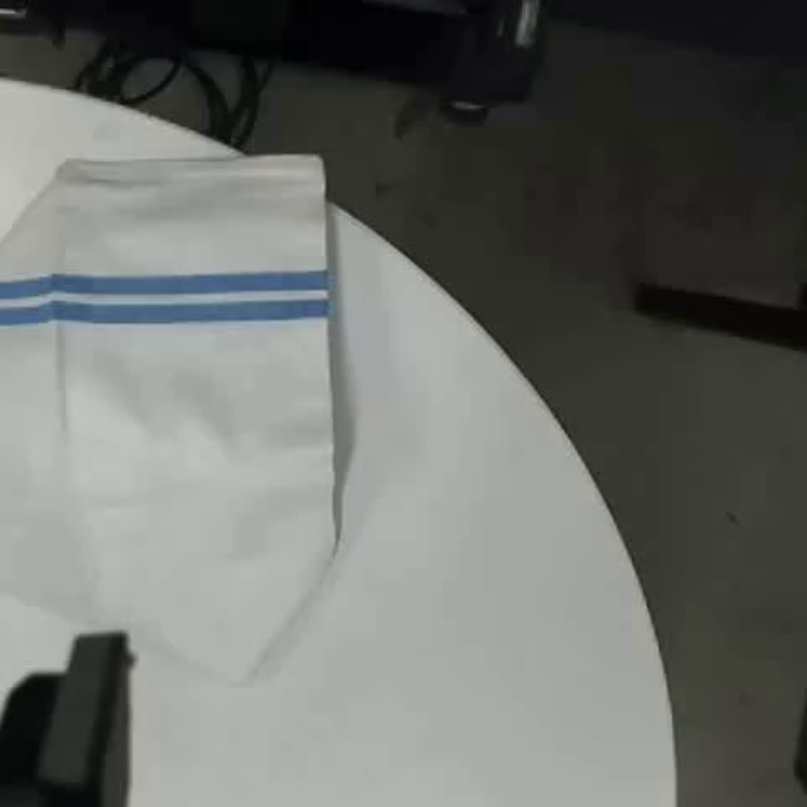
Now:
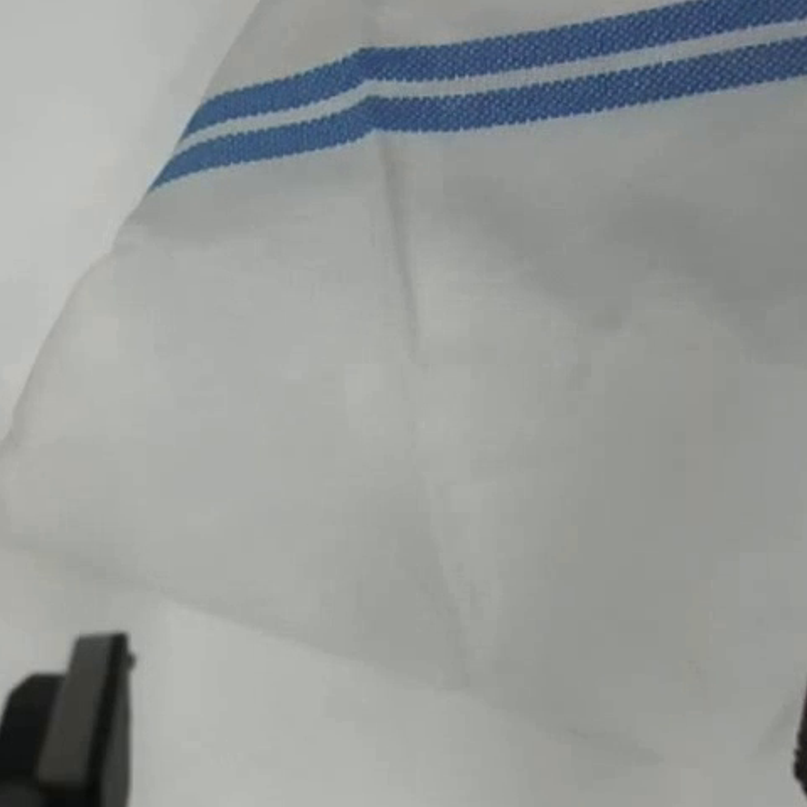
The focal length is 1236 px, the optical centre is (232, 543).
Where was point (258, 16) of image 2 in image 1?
[6, 242]
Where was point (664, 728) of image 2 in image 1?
[191, 653]
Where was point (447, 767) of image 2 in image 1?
hidden
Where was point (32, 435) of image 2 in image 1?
out of view
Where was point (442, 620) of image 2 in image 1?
[79, 585]
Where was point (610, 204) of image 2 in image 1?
[170, 374]
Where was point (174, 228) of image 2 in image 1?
out of view
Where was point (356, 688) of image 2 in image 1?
[42, 625]
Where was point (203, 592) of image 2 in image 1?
out of view
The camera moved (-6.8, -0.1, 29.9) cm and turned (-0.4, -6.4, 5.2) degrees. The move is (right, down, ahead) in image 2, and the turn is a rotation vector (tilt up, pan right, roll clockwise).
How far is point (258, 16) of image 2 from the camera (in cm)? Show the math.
Match in image 1: (6, 242)
Lens distortion: small
With the camera's turn undone = (6, 242) rotated by (0.4, 6.4, -5.2) degrees = (120, 253)
Shift in y = 253 - 16 = 237 px
Pixels from centre = 253 - 543 = -290 px
Depth = (focal length * move down - pixels from centre * move ahead) / shift = (1236 * (-0.1) - (-290) * 29.9) / 237 = (-123.6 - (-8671)) / 237 = 8547.4 / 237 = 36.1 cm
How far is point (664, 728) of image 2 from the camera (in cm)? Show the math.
Match in image 1: (191, 653)
Lens distortion: small
With the camera's turn undone = (191, 653) rotated by (0.4, 6.4, -5.2) degrees = (339, 642)
Shift in x = 339 - 664 = -325 px
Pixels from centre = 339 - 232 = 107 px
Depth = (focal length * move right - pixels from centre * move ahead) / shift = (1236 * (-6.8) - 107 * 29.9) / (-325) = (-8404.8 - 3199.3) / (-325) = -11604.1 / (-325) = 35.7 cm
